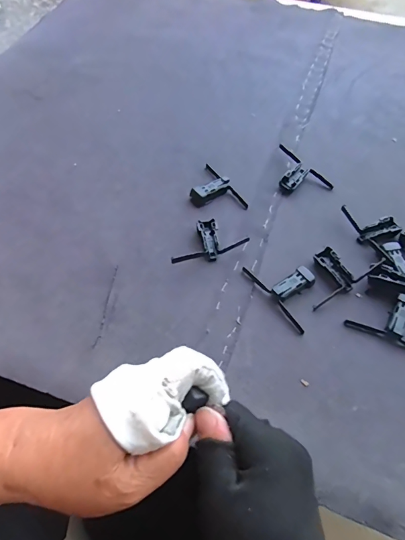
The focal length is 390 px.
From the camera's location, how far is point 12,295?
14.58 inches

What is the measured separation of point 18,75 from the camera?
591 millimetres

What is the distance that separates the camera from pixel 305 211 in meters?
0.451

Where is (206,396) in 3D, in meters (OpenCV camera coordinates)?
(0.002, 0.078, 0.241)

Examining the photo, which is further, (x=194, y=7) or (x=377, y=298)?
(x=194, y=7)

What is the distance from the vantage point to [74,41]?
670 mm

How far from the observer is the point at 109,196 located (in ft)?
1.476

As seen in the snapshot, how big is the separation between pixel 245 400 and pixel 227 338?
56 mm

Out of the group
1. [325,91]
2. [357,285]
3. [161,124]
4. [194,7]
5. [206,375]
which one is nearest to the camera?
[206,375]

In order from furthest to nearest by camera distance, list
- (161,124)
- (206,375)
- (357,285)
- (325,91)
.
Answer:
(325,91), (161,124), (357,285), (206,375)

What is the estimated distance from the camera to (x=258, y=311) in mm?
368

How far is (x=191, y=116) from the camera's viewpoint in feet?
1.797

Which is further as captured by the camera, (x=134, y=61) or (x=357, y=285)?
(x=134, y=61)

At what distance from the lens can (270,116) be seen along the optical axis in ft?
1.832

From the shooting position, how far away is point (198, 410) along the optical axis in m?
0.241

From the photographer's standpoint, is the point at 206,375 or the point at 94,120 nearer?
the point at 206,375

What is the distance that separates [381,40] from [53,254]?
709 mm

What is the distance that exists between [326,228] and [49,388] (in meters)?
0.324

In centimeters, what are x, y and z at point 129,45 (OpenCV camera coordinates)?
(-12.7, -38.8, 67.0)

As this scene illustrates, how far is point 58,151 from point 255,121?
27.2 cm

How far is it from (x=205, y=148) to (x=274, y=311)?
9.99 inches

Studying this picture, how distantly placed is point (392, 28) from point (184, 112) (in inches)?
19.95

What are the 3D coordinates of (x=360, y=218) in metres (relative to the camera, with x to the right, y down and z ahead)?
(0.174, -0.057, 0.429)
